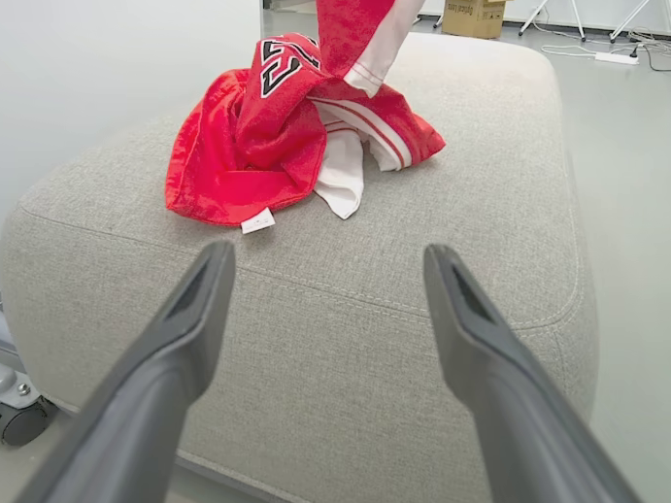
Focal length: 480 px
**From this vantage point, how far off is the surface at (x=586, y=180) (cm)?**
129.4 centimeters

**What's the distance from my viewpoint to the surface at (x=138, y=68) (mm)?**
886 millimeters

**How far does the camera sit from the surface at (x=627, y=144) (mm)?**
1542 millimeters

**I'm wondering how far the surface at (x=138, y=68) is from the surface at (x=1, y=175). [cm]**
34.8 centimeters

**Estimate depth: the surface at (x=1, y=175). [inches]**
26.1 inches

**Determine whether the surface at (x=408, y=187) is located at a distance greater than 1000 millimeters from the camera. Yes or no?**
No

